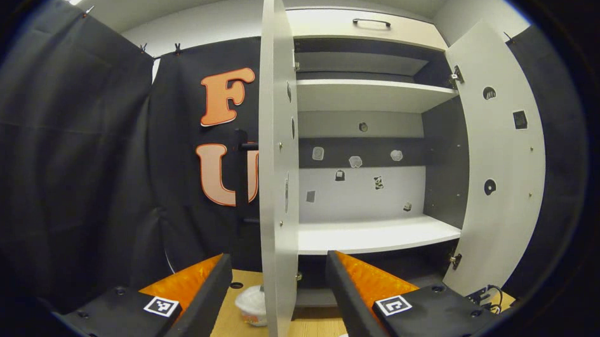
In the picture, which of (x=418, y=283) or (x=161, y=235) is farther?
(x=161, y=235)

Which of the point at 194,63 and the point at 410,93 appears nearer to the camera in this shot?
the point at 410,93

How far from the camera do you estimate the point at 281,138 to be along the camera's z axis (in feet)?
0.774

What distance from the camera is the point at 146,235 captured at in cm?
72.2

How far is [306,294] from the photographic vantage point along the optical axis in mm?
473

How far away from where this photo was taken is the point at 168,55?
3.056 feet

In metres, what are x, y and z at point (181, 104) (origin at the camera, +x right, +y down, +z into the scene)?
(-0.628, -0.390, 0.899)

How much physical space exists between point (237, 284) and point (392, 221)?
0.655 m

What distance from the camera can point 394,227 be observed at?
1.790 ft

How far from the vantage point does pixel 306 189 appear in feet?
2.324

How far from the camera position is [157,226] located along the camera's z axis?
0.812m

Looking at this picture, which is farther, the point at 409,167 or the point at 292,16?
the point at 409,167

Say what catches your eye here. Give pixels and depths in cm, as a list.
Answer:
- tall white shoe cabinet (374, 236): 48.3 cm

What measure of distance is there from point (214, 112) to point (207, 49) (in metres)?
0.522

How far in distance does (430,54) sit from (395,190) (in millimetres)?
575

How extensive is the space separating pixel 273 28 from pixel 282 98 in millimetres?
116

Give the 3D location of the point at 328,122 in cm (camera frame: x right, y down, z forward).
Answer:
(10.5, -18.7, 70.6)

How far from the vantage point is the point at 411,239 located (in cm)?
42.8
